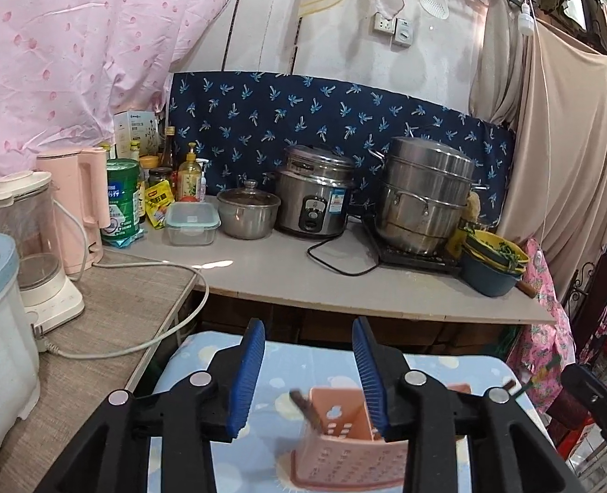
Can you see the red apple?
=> no
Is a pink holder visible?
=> yes
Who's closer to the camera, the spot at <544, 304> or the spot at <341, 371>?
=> The spot at <341, 371> is nearer.
